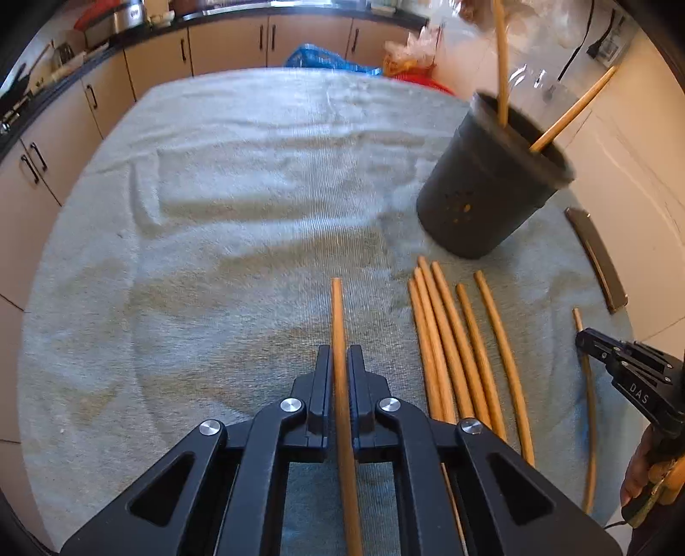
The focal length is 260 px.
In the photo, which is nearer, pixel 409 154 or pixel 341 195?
pixel 341 195

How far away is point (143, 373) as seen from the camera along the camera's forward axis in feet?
0.359

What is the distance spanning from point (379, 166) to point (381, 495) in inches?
9.39

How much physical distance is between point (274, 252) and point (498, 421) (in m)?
0.172

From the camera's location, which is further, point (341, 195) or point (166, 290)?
point (341, 195)

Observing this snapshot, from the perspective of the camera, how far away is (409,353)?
0.466 feet

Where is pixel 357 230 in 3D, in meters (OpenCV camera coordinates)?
(0.011, -0.037, 0.173)

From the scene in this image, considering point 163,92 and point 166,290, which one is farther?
point 163,92

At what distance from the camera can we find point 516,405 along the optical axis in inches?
5.23

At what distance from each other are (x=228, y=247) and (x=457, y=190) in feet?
0.479

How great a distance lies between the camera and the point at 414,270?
0.544 ft

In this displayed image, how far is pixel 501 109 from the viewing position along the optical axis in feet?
0.402

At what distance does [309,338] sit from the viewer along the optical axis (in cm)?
13.7

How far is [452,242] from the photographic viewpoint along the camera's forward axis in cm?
17.1

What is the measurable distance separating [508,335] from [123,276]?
0.268m

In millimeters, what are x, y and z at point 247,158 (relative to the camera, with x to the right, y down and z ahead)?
(-77, -105, 190)

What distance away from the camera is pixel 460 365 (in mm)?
138

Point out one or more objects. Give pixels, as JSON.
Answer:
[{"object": "chopstick", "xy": [342, 385]}, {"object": "worktop clutter", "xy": [107, 25]}]
